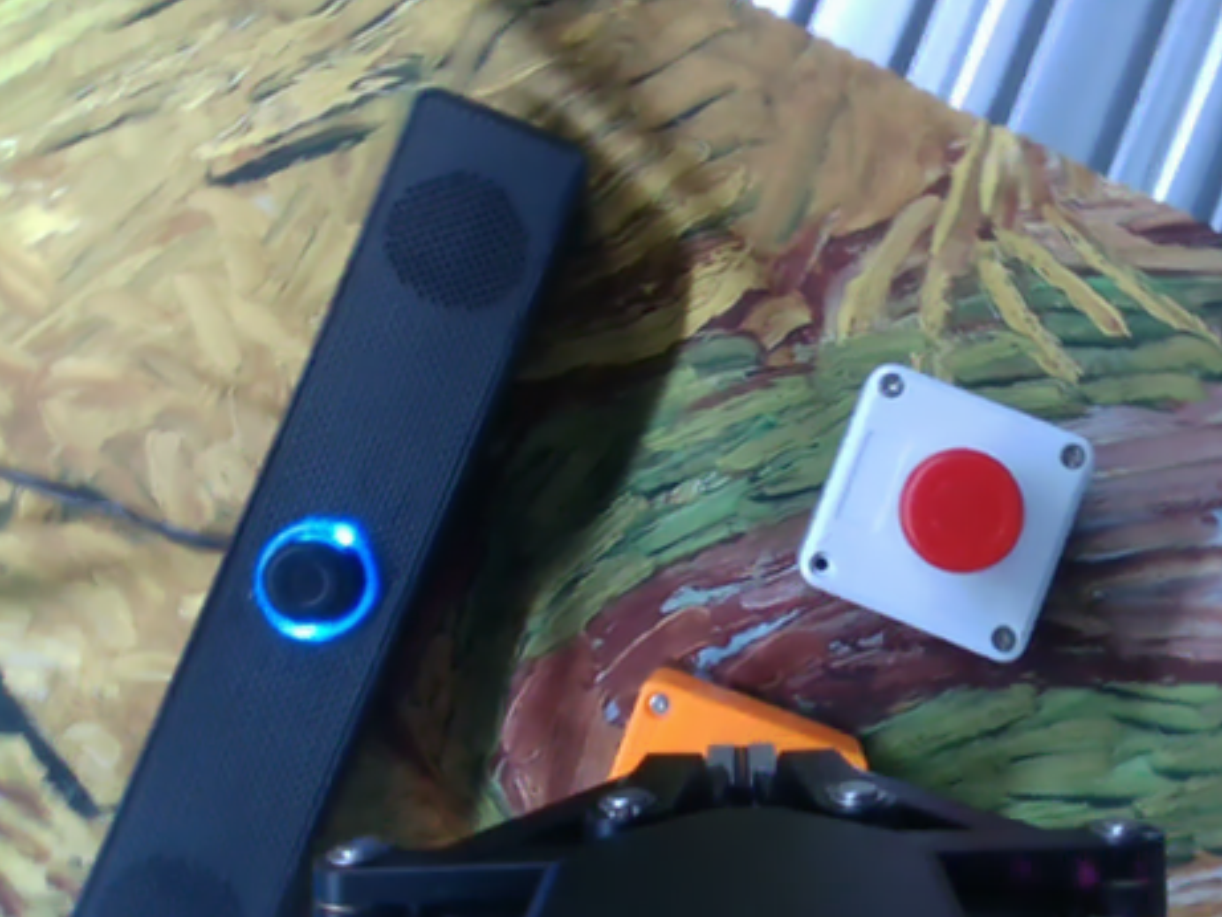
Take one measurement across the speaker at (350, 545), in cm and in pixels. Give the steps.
Actual size ≈ 5.7 cm
Edges: (249, 503), (422, 576)
Apparent size = √((422 - 249)² + (576 - 503)²) = 188 px
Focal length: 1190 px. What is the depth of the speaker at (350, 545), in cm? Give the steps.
Depth = focal length · actual size / apparent size = 1190 · 5.7 / 188 = 36.1 cm
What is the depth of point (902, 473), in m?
0.35
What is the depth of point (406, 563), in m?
0.37
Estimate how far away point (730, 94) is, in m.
0.43
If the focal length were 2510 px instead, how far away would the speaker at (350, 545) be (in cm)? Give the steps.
Depth = focal length · actual size / apparent size = 2510 · 5.7 / 188 = 76.1 cm
